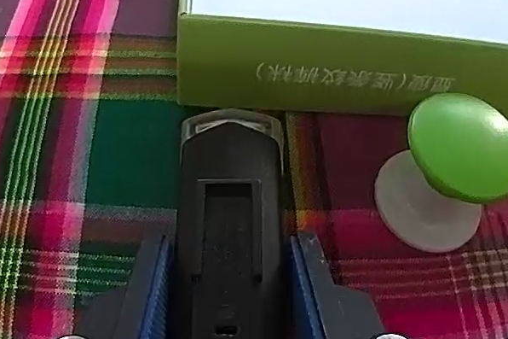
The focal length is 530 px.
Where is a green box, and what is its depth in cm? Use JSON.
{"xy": [434, 69], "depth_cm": 14.0}
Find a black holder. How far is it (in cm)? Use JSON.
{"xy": [230, 249], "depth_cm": 11.0}
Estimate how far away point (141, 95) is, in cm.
15.9
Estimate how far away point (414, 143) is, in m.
0.119
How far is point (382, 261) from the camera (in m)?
0.131
